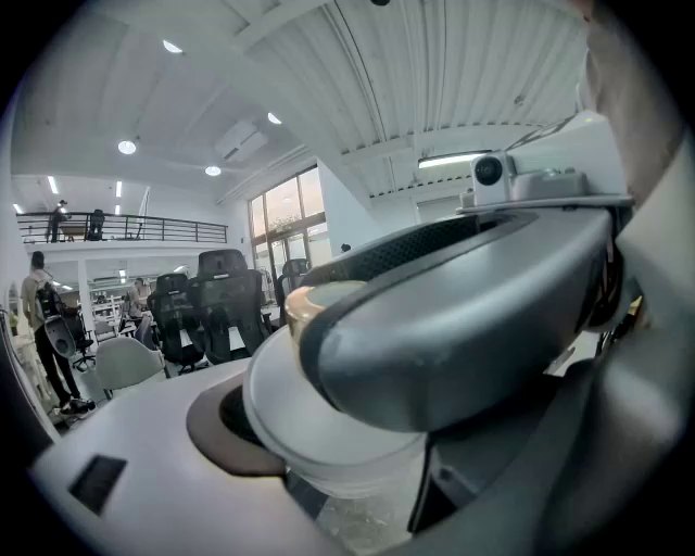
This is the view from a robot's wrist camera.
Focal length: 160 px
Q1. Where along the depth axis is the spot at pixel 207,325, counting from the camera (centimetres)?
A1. 89.9 cm, roughly.

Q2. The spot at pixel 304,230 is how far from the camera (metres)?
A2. About 4.787 m.

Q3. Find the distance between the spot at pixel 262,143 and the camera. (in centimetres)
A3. The spot at pixel 262,143 sits about 362.0 cm away.

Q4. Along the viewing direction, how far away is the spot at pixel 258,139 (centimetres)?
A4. The spot at pixel 258,139 sits about 341.2 cm away.

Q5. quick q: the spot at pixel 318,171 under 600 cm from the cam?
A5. yes

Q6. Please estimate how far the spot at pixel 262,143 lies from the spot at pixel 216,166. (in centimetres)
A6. About 165.5 cm apart.

